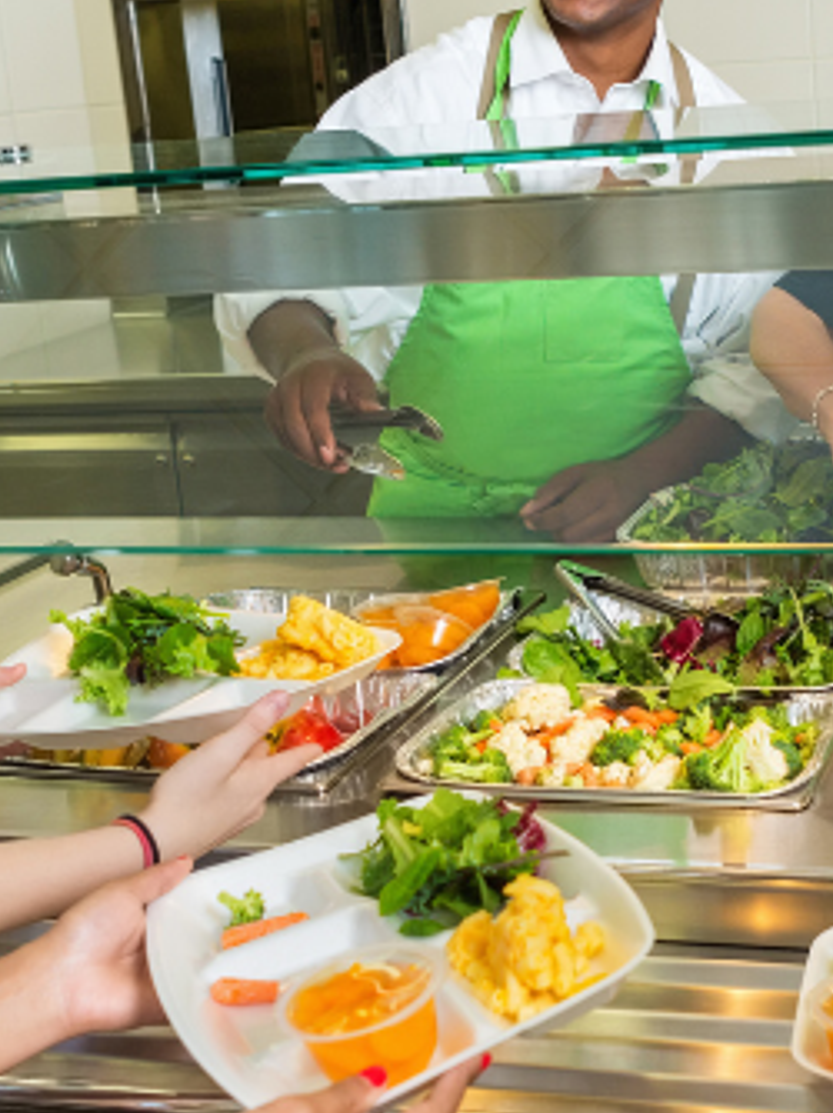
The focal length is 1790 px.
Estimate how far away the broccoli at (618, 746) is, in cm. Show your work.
Edges: (589, 754), (654, 755)
Real size ~ 5.9 cm
Apparent size = sqrt((654 - 589)**2 + (755 - 754)**2) = 65 px
Depth = focal length * real size / apparent size = 1790 * 5.9 / 65 = 162.5 cm
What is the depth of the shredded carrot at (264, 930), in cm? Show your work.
Edges: (220, 942), (307, 914)
Real size ~ 7.0 cm
Apparent size = sqrt((307 - 220)**2 + (942 - 914)**2) = 91 px
Depth = focal length * real size / apparent size = 1790 * 7.0 / 91 = 137.7 cm
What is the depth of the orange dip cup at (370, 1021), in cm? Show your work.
Edges: (285, 1015), (437, 1015)
Real size ~ 10.0 cm
Apparent size = 437 - 285 = 152 px
Depth = focal length * real size / apparent size = 1790 * 10.0 / 152 = 117.8 cm
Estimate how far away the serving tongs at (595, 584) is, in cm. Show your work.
Edges: (555, 570), (736, 633)
Real size ~ 20.7 cm
Apparent size = sqrt((736 - 555)**2 + (633 - 570)**2) = 192 px
Depth = focal length * real size / apparent size = 1790 * 20.7 / 192 = 193.0 cm
